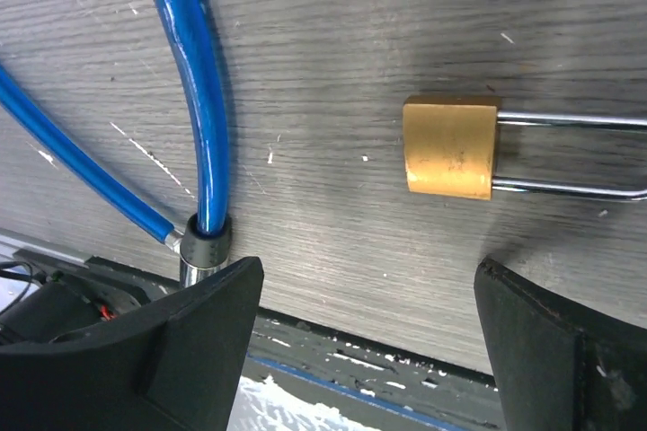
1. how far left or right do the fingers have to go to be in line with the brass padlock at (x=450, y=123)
2.4 cm right
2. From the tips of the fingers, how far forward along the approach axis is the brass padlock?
0.6 cm
